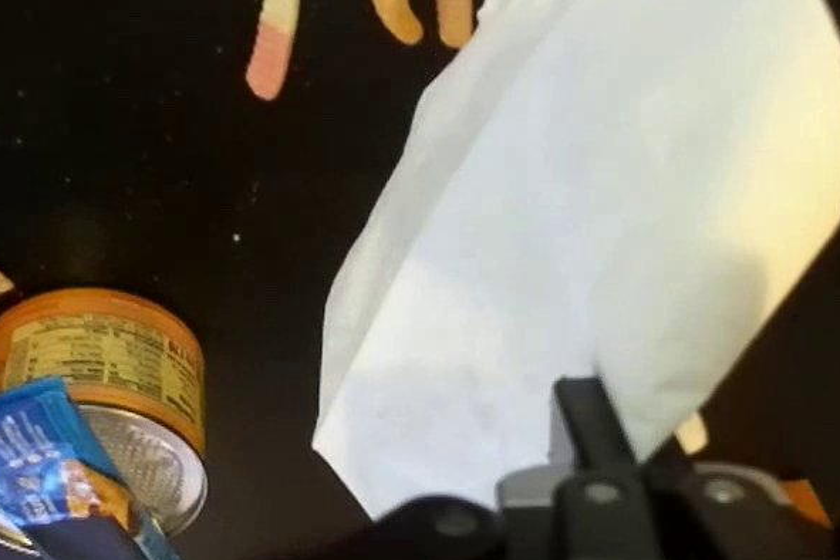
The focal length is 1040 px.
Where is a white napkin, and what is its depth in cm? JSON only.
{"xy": [613, 201], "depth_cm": 16.2}
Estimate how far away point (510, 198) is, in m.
0.174
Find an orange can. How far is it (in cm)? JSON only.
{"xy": [94, 336], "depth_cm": 36.7}
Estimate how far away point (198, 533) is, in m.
0.505
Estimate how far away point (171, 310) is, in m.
0.401
